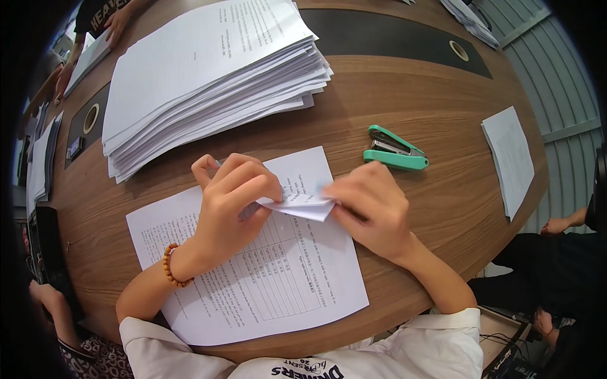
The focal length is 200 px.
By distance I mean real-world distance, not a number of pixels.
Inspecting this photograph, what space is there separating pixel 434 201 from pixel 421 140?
0.307ft

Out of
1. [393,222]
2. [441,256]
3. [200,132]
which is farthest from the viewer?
[441,256]

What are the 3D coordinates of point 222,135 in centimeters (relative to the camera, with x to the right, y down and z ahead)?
(-11.1, -6.9, 21.6)

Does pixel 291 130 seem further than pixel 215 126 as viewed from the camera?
Yes

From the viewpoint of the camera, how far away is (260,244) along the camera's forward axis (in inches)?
8.25

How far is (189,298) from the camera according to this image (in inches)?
7.52

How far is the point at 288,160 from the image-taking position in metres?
0.217

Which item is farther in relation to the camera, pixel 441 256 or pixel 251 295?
pixel 441 256

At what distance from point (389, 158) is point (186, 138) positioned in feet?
0.787

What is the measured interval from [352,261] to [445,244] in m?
0.164

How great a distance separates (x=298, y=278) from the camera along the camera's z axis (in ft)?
0.691

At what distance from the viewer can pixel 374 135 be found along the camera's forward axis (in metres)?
0.239

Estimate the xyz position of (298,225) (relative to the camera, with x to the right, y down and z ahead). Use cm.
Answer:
(-1.5, 3.8, 21.6)

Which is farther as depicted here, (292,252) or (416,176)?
(416,176)

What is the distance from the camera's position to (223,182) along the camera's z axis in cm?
15.6

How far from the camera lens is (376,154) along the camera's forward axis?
0.720ft

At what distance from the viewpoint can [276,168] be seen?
21.5 cm

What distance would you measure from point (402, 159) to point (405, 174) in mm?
31

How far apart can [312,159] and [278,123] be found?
0.063m

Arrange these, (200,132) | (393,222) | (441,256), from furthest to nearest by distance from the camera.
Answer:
(441,256) → (200,132) → (393,222)

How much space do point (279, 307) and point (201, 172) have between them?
17.8 centimetres

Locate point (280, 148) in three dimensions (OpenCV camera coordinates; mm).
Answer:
(-37, -52, 227)

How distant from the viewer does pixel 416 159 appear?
227 millimetres
